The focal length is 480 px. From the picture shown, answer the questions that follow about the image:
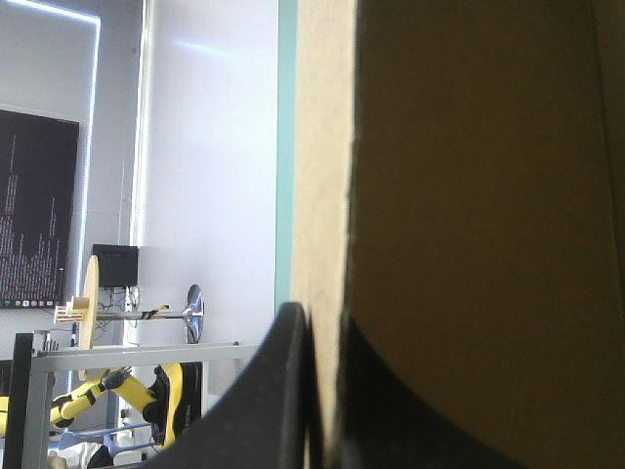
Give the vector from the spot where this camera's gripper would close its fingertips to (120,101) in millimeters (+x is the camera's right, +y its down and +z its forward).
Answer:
(-1469, -886, 3677)

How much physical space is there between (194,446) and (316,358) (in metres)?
0.036

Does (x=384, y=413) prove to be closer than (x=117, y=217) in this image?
Yes

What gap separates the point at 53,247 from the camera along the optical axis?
3.387 m

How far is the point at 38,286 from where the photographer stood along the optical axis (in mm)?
3314

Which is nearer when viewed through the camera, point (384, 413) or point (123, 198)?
point (384, 413)

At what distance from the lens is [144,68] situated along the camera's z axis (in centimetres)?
389.2

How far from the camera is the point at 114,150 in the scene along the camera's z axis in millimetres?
3717

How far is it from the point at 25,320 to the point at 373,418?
376.7 cm

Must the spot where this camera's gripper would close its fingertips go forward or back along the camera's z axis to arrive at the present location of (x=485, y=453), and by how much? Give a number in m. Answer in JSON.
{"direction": "back", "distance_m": 0.061}

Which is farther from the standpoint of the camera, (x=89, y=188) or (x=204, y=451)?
(x=89, y=188)

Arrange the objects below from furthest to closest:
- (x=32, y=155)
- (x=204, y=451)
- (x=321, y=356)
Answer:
1. (x=32, y=155)
2. (x=321, y=356)
3. (x=204, y=451)

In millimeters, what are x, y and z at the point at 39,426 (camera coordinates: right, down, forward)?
(-629, 506, 1141)

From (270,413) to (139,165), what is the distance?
3929 millimetres

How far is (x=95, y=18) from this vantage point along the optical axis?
3791 mm

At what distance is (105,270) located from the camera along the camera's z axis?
3.414m

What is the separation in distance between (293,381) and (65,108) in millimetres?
4004

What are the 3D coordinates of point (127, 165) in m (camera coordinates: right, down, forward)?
(-1.400, -0.347, 3.752)

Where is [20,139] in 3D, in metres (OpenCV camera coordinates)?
(-1.999, -0.494, 3.383)

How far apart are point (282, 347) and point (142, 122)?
157.70 inches

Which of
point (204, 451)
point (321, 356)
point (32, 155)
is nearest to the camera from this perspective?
point (204, 451)

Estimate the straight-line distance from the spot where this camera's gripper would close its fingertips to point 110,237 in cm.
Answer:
378.7

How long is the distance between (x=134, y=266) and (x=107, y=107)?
4.083 ft

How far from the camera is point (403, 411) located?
7.1 centimetres

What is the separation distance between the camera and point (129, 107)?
12.551 feet

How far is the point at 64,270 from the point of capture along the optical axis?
3.405 meters

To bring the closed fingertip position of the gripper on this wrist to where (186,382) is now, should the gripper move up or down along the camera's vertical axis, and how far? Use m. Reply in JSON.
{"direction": "down", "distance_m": 0.772}
